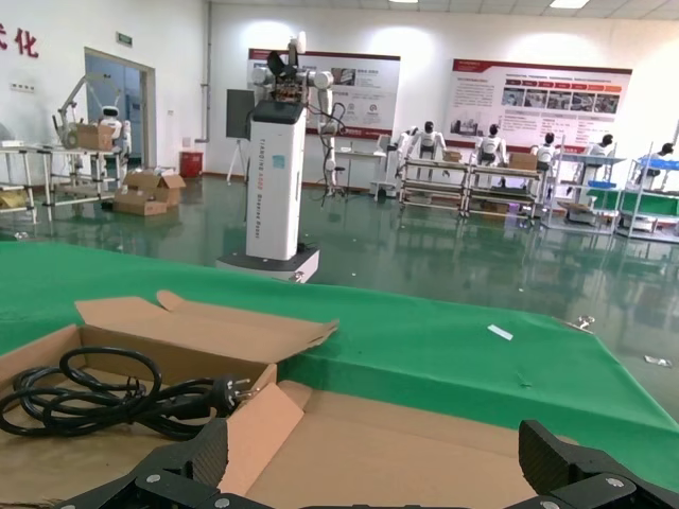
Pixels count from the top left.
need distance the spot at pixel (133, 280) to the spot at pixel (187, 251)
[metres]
About 2.943 metres.
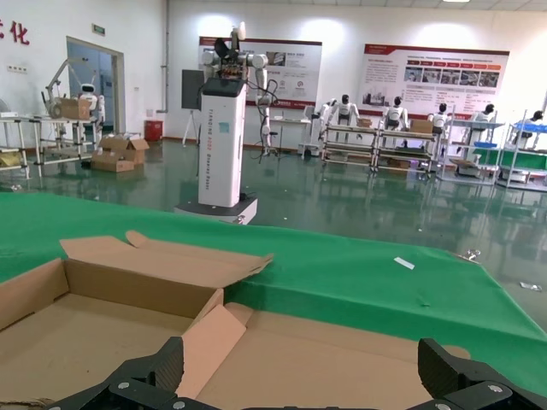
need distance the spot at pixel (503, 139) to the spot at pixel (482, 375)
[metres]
About 6.683 metres.
